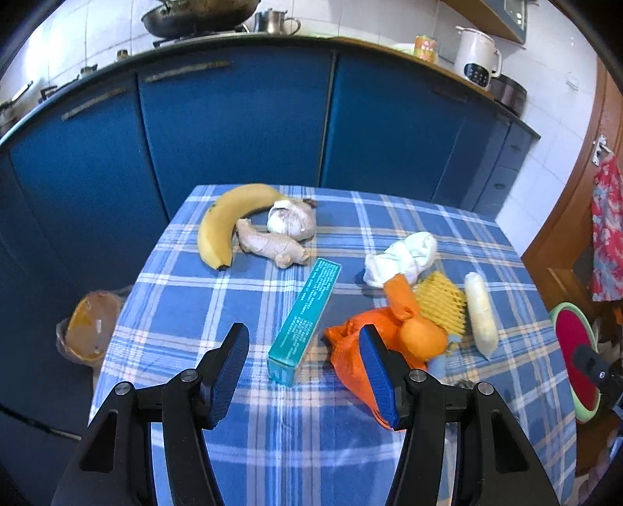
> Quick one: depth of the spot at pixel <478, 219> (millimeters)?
352 millimeters
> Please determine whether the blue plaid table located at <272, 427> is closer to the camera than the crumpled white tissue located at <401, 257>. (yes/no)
yes
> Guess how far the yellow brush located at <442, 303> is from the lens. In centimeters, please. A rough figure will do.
20 centimeters
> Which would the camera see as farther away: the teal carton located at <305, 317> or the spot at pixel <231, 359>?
the teal carton located at <305, 317>
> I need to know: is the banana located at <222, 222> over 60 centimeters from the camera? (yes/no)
no
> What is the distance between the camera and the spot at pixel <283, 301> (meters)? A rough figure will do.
0.21 meters
